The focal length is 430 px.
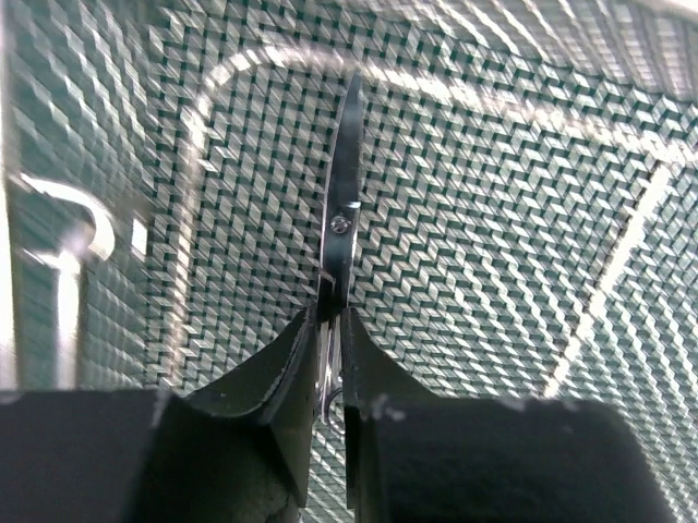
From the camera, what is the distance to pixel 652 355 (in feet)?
0.56

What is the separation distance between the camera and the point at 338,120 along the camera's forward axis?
0.13m

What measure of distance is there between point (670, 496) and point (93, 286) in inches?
10.51

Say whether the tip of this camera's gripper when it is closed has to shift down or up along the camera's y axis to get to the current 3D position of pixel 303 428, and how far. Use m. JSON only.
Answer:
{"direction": "down", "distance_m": 0.021}

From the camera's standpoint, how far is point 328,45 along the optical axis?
12.1 cm

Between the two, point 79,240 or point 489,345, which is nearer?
point 79,240

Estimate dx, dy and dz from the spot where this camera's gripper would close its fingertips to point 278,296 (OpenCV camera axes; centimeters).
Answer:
(-1.9, -0.6, 0.3)

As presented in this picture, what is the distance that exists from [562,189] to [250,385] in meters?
0.12

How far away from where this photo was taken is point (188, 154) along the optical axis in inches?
5.21

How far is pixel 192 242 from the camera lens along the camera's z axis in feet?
0.47

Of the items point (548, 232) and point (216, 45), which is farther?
point (548, 232)

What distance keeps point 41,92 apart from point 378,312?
12.6 centimetres

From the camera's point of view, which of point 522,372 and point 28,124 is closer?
point 28,124

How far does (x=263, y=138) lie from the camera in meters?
0.13

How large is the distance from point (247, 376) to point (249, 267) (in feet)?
0.22

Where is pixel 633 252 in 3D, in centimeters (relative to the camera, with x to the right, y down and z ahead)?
(10.2, -0.5, 15.1)

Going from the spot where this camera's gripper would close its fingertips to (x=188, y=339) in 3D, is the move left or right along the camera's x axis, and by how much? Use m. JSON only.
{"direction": "left", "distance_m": 0.054}

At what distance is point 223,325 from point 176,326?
0.02 metres

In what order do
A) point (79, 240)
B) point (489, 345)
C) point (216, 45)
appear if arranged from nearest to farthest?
point (216, 45)
point (79, 240)
point (489, 345)

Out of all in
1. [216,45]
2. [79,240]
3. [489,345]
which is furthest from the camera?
[489,345]

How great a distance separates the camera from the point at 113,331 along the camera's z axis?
15.4 centimetres

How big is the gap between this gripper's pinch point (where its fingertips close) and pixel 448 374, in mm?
56

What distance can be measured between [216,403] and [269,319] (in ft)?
0.30

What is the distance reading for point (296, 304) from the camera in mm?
154

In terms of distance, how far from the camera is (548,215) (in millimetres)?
145

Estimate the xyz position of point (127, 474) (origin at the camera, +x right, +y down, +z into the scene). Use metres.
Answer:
(-0.015, 0.015, 0.030)

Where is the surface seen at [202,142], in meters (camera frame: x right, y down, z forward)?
(-0.044, -0.038, 0.131)
